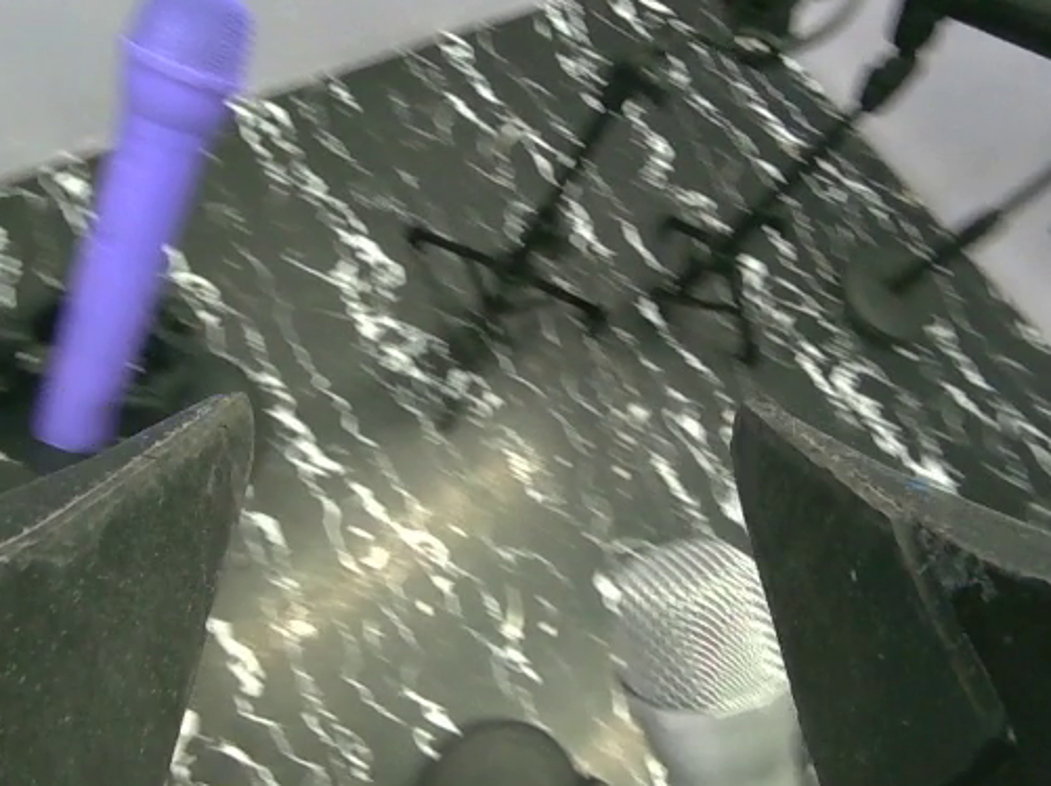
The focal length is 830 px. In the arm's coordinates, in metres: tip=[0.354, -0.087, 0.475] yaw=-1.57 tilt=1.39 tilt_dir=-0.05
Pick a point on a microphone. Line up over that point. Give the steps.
Microphone: pixel (187, 42)
Spot straight below the gripper: (310, 676)
Gap right in the image ≈ -0.093 m
Gap up in the image ≈ 0.190 m
Image right, in the arm's axes = (cos(yaw), sin(yaw)) = (cos(-1.57), sin(-1.57)) = (0.001, -1.000)
Image up, in the arm's axes = (-sin(yaw), cos(yaw)) = (1.000, 0.001)
Move = gap right × image right + gap up × image up = -0.093 × (0.001, -1.000) + 0.190 × (1.000, 0.001) = (0.190, 0.093) m
Target = tip + move = (0.354, -0.087) + (0.190, 0.093) = (0.544, 0.006) m
Distance to move = √(0.190² + 0.093²) = 0.212 m
Already lined up (within 0.02 m)? 0.212 ≥ 0.02, so no
